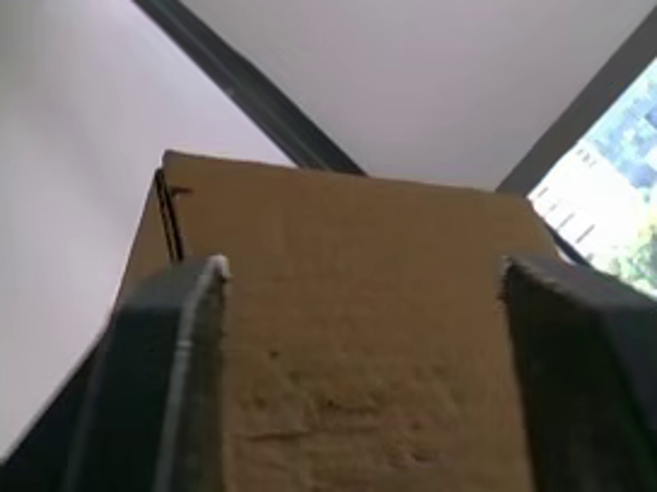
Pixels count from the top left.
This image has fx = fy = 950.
The spot at column 324, row 285 sits 12.9cm from the camera.
Straight-line distance, the cardboard @ column 373, row 454 to the spot at column 160, row 307: 4.1cm.
Of the spot at column 431, row 206 and the spot at column 452, row 394, the shallower in depth is the spot at column 452, row 394.
The cardboard @ column 373, row 454 appears at a camera distance of 11.3cm.
The spot at column 160, row 307 is at a depth of 8.4cm.
The camera is separated from the spot at column 438, row 461 by 11.5cm.
The real-world distance between the spot at column 131, row 367 and the spot at column 431, row 206 is approximately 8.3cm.
Along the camera's viewing axis, the spot at column 530, row 157 is 88.9cm out.
